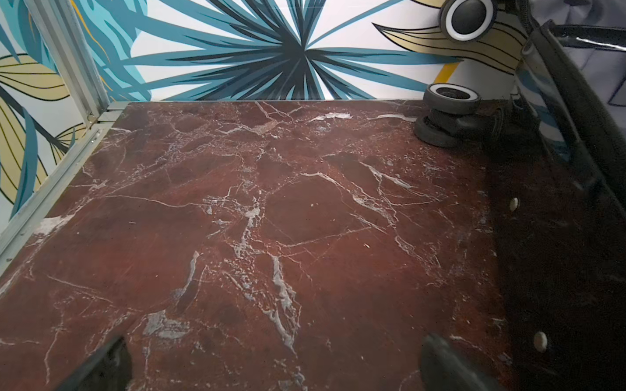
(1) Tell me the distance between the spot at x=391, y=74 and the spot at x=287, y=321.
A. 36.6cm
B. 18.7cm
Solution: A
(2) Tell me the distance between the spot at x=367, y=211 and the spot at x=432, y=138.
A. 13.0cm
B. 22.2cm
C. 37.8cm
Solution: A
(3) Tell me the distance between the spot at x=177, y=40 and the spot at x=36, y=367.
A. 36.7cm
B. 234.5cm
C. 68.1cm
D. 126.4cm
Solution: A
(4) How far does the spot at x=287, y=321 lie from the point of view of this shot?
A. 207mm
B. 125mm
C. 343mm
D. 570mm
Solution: A
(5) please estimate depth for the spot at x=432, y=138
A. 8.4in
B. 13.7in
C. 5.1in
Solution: B
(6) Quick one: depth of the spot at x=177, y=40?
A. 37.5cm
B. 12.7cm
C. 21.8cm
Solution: A
